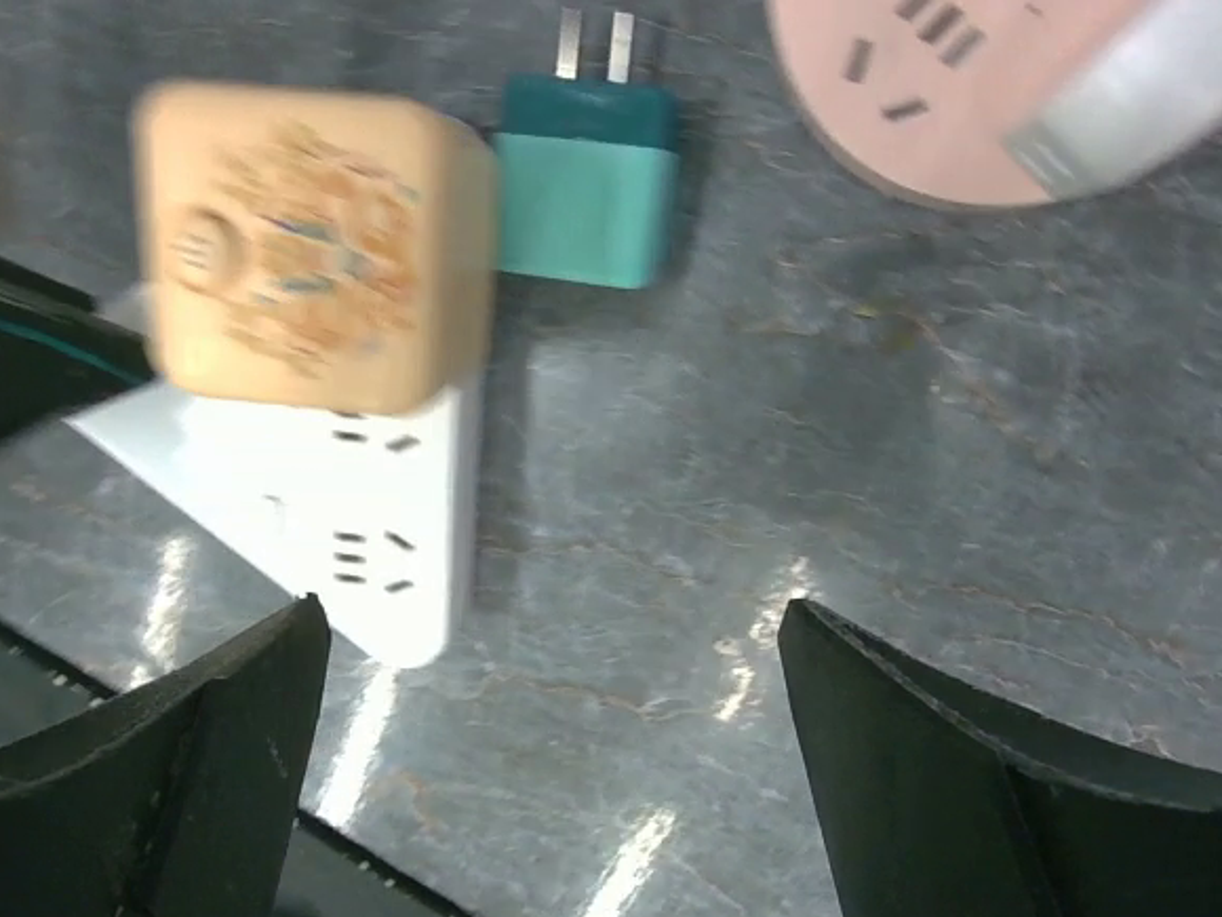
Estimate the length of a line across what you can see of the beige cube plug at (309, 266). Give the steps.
Real size: about 5.5 cm
Opposite edges: (300, 406), (322, 93)
Apparent size = sqrt((322 - 300)^2 + (406 - 93)^2) = 314 px
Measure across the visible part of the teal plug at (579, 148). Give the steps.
Real size: about 4.3 cm
Opposite edges: (495, 144), (676, 153)
Apparent size = sqrt((676 - 495)^2 + (153 - 144)^2) = 181 px
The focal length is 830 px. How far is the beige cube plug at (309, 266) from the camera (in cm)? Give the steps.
Distance = focal length * real size / apparent size = 830 * 5.5 / 314 = 14.5 cm
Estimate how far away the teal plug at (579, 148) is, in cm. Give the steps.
Distance = focal length * real size / apparent size = 830 * 4.3 / 181 = 19.7 cm
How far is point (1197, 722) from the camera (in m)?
0.213
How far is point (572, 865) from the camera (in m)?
0.287
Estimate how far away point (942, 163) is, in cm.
16.7
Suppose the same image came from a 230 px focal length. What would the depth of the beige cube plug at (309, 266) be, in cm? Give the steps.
Distance = focal length * real size / apparent size = 230 * 5.5 / 314 = 4.0 cm
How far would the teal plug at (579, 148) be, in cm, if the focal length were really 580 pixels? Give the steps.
Distance = focal length * real size / apparent size = 580 * 4.3 / 181 = 13.8 cm
